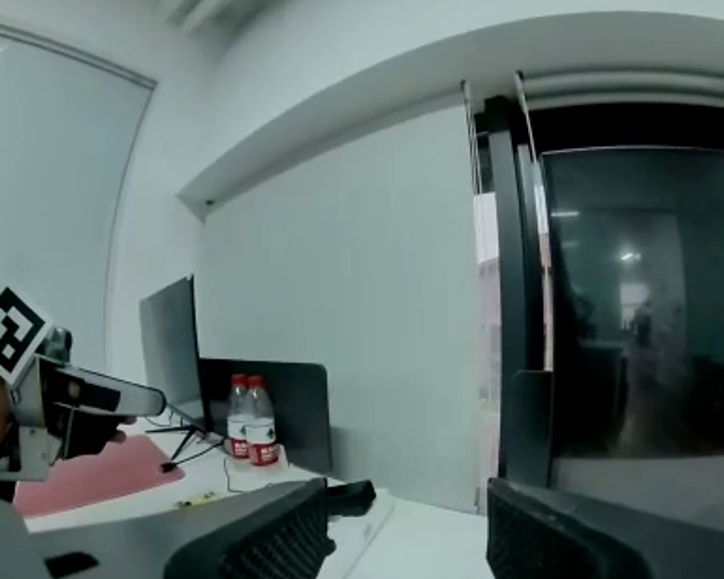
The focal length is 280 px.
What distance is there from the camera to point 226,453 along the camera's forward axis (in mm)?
649

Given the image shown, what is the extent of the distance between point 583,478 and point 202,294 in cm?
147.1

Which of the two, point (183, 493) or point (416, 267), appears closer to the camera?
point (183, 493)

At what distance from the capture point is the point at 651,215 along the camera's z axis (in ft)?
0.512

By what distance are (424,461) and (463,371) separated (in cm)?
25.5

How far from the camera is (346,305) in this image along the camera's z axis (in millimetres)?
795

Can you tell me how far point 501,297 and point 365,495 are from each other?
20.49 inches

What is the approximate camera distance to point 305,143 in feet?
3.273

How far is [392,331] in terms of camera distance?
0.704 metres

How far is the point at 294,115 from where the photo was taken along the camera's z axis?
86.8cm

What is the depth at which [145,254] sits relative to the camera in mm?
1146

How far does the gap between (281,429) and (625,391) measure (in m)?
0.636

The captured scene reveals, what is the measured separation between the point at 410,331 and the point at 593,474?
0.530 meters

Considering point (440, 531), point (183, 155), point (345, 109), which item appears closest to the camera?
point (440, 531)

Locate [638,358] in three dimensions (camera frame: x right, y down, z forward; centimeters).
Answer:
(20.8, 4.4, 15.1)

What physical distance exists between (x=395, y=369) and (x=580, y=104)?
854 mm

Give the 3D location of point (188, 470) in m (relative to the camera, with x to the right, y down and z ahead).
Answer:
(-0.422, 0.400, 0.540)

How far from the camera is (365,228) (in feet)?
2.606

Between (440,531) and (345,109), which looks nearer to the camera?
(440,531)

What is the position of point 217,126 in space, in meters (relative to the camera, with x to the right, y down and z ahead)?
(-0.642, -0.724, 1.163)

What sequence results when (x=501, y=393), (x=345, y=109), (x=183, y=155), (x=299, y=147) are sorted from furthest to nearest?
1. (x=183, y=155)
2. (x=299, y=147)
3. (x=345, y=109)
4. (x=501, y=393)

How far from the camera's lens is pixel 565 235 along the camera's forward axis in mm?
196

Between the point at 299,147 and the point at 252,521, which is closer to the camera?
the point at 252,521
